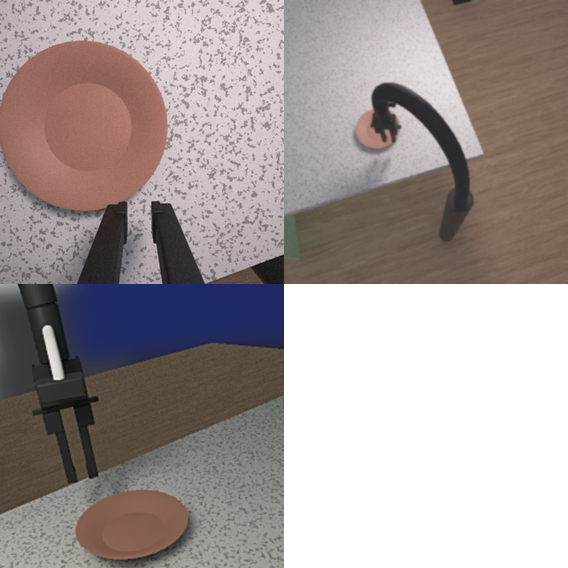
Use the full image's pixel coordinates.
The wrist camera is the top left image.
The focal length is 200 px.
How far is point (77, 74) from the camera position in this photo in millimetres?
207

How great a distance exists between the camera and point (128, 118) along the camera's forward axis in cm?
21.2

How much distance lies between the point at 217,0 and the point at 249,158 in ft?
0.555

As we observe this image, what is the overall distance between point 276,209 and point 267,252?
0.049 m

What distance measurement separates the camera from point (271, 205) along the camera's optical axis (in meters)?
0.217

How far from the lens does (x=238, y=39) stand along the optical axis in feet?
0.696

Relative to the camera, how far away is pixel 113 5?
0.696 ft

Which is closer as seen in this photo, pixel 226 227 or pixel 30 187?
pixel 30 187

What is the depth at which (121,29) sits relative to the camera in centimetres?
21.3

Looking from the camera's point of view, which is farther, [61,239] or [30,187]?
[61,239]

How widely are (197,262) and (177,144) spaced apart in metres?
0.130

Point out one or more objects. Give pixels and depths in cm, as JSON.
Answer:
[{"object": "plate", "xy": [83, 125], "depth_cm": 21.3}]

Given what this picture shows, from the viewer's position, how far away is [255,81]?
0.700 ft

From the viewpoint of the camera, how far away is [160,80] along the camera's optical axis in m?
0.214

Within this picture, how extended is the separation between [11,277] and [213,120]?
0.279 m

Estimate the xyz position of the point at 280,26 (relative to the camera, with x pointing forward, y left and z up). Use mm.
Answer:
(211, -144, 121)

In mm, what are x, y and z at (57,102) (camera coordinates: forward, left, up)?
(212, 88, 41)
